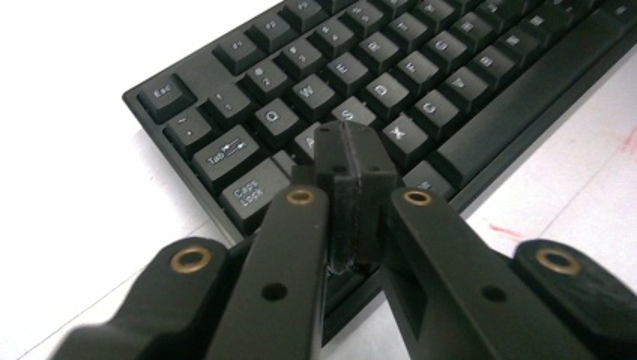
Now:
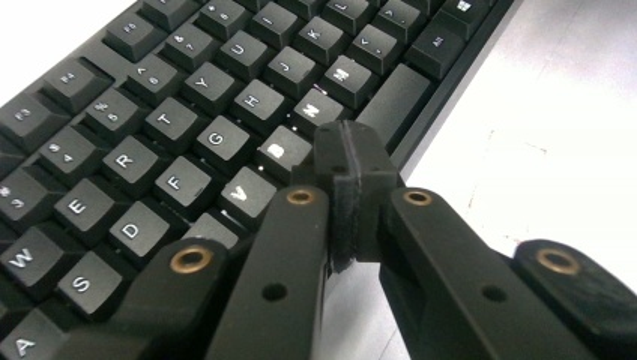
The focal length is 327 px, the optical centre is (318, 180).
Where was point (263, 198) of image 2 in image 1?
[478, 89]
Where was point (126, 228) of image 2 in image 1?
[378, 88]
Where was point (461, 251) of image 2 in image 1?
on the gripper
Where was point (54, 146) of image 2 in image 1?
[325, 28]
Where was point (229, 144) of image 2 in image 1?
[451, 50]
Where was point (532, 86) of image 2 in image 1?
out of view
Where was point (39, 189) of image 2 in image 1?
[315, 52]
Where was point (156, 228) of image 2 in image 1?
[399, 92]
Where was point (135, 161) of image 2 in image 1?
[383, 48]
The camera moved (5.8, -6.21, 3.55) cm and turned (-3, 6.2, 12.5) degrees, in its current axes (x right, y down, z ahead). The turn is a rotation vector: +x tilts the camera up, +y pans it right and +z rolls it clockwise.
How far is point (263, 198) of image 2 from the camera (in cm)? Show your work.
Match in image 1: (478, 89)
Lens distortion: small
Corrected for the turn = (478, 89) rotated by (3, -6.2, -12.5) degrees = (415, 46)
Disparity in x = 415 − 263 = 152 px
Pixels from centre = 415 − 318 = 97 px
Depth = (focal length × move right − pixels from centre × move ahead) ÷ disparity = (327 × 5.8 − 97 × 3.55) ÷ 152 = (1896.6 − 344.35) ÷ 152 = 1552.25 ÷ 152 = 10.2 cm
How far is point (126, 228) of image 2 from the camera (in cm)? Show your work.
Match in image 1: (378, 88)
Lens distortion: small
Corrected for the turn = (378, 88) rotated by (3, -6.2, -12.5) degrees = (320, 63)
Disparity in x = 320 − 126 = 194 px
Pixels from centre = 320 − 318 = 2 px
Depth = (focal length × move right − pixels from centre × move ahead) ÷ disparity = (327 × 5.8 − 2 × 3.55) ÷ 194 = (1896.6 − 7.1) ÷ 194 = 1889.5 ÷ 194 = 9.7 cm
